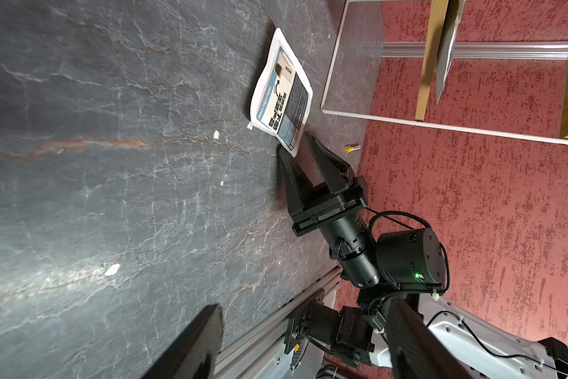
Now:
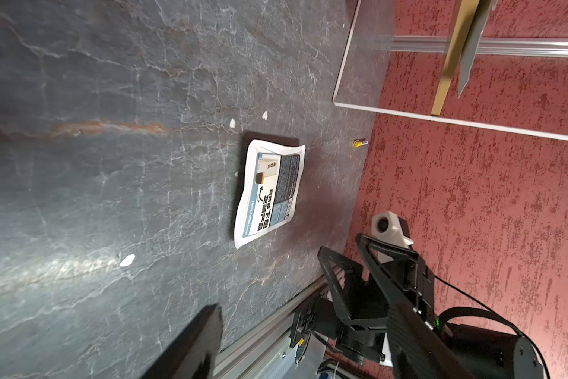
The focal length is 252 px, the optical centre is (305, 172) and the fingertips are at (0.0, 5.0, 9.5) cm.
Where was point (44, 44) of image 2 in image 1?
[26, 71]
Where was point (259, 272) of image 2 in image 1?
[249, 278]
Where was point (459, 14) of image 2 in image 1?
[429, 25]
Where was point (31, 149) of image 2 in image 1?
[16, 167]
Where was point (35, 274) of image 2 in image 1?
[20, 285]
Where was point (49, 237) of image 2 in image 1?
[34, 249]
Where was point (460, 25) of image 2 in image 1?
[431, 37]
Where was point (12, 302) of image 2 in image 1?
out of view
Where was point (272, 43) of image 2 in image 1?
[255, 56]
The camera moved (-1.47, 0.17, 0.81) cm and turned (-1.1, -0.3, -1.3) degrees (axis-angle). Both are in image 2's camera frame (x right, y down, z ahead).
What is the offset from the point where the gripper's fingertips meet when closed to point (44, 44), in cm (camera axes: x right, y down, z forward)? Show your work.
Match in image 1: (26, 71)
Lens distortion: small, but non-square pixels can throw off triangulation
Depth ≈ 10.1 cm
Right of the camera ≈ -10.5 cm
Down from the camera ≈ -4.8 cm
From the fingertips = (right, down, depth) - fingertips = (-10.5, -4.8, 10.1) - (0.0, 5.0, 9.5) = (-10.5, -9.8, 0.6) cm
Between the fingers? no
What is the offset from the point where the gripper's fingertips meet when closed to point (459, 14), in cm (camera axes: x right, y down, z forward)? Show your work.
Match in image 1: (429, 25)
Lens distortion: small
Without the rotation = (429, 25) rotated by (1.1, 0.3, 1.3) degrees = (435, 21)
Shift in x = 435 - 459 = -24 px
Pixels from centre = 435 - 305 = 130 px
Depth = (focal length × move right - pixels from centre × move ahead) / shift = (252 × (-1.47) - 130 × 0.81) / (-24) = (-370.44 - 105.3) / (-24) = -475.74 / (-24) = 19.8 cm
Right of the camera ≈ 12.2 cm
Down from the camera ≈ -11.7 cm
From the fingertips = (right, down, depth) - fingertips = (12.2, -11.7, 19.8) - (0.0, 5.0, 9.5) = (12.2, -16.7, 10.3) cm
Between the fingers? no
